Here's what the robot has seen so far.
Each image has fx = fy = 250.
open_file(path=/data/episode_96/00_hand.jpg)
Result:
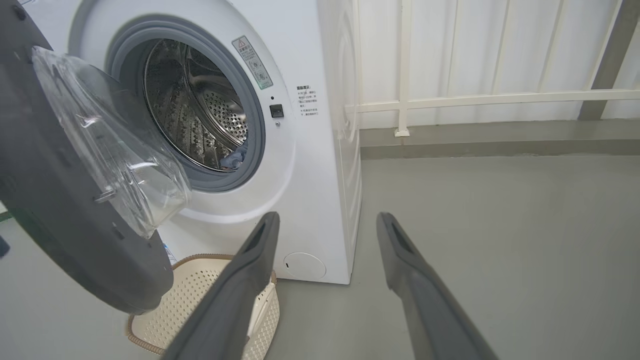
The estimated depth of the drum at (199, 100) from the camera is 746 millimetres.
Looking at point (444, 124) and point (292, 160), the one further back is point (444, 124).
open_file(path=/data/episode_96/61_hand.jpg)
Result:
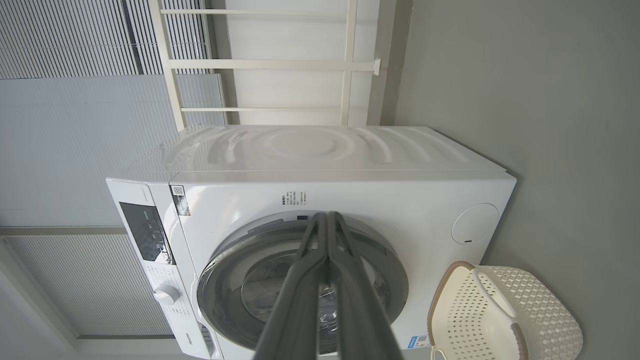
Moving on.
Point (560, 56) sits 390 millimetres from the camera.
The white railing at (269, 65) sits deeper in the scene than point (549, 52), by 646 millimetres.
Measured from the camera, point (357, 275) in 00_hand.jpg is 625 millimetres away.
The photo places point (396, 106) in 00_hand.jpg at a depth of 1099 millimetres.
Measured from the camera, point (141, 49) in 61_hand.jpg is 1047 millimetres away.
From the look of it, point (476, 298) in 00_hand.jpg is 525 millimetres from the camera.
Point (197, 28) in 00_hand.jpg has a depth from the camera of 360 millimetres.
